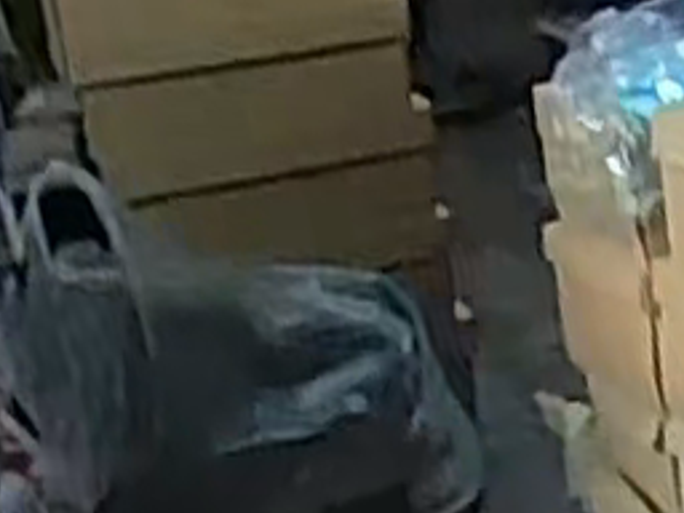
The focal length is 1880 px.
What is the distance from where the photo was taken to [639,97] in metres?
1.221

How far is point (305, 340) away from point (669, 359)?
52.2cm

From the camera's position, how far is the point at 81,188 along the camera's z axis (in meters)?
1.712

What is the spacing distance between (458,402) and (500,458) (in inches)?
2.80

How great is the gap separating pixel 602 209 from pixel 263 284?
524 mm

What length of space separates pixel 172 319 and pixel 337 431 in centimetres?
17.7

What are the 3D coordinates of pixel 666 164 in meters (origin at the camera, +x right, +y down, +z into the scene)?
(0.187, -0.053, 1.083)

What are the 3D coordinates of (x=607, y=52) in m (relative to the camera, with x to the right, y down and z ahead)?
(0.179, -0.137, 1.266)

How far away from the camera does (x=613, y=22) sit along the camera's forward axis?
129.6 cm

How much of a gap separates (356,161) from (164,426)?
18.50 inches

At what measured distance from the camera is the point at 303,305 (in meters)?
1.673

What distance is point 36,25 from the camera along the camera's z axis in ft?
6.553

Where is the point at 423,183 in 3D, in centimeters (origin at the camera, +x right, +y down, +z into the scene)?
(8.8, -7.9, 203.1)

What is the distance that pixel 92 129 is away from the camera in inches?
72.77

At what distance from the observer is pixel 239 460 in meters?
1.578

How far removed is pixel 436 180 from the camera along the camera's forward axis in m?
2.035

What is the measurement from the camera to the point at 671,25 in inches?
50.62
